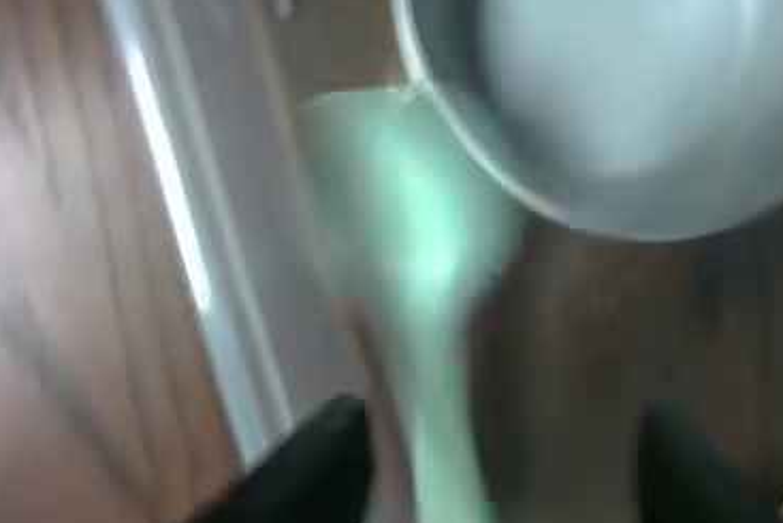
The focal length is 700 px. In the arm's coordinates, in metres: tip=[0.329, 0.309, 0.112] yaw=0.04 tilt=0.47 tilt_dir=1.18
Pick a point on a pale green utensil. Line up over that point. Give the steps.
Pale green utensil: pixel (419, 289)
Where the gripper would land: (414, 310)
Error right in the picture: about 0.001 m
Error up in the picture: about 0.006 m
Picture right, in the arm's axes = (cos(yaw), sin(yaw)) = (cos(0.04), sin(0.04)) = (0.999, 0.040)
Picture up, in the arm's axes = (-sin(yaw), cos(yaw)) = (-0.040, 0.999)
Move = error right * picture right + error up * picture up = 0.001 * (0.999, 0.040) + 0.006 * (-0.040, 0.999) = (0.001, 0.006) m
New position = tip + move = (0.329, 0.309) + (0.001, 0.006) = (0.330, 0.315) m
Distance to move = sqrt(0.001^2 + 0.006^2) = 0.006 m
Lined up before the move (within 0.02 m)? 0.006 < 0.02, so yes
